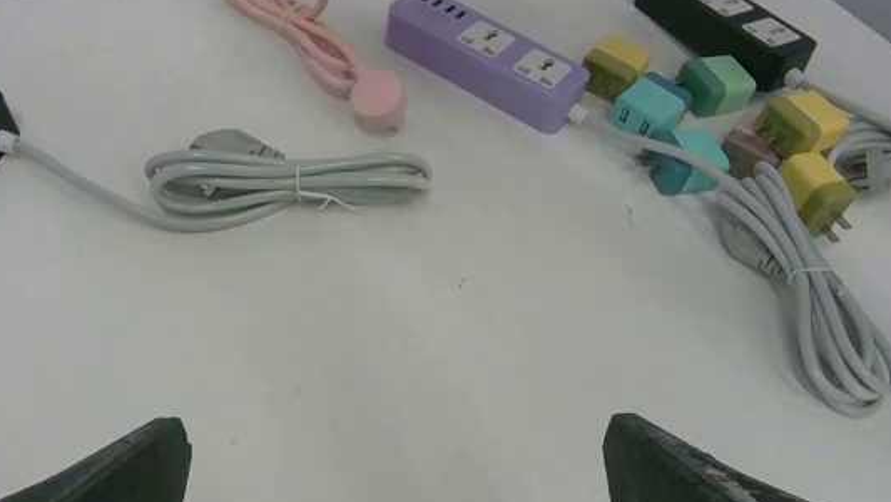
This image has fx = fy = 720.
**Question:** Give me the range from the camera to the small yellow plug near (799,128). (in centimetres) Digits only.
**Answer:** 48.0

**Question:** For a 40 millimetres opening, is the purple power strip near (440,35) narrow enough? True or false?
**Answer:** false

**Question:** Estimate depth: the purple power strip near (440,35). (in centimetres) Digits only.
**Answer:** 53.2

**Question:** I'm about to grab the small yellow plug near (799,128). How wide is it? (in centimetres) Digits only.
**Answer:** 5.1

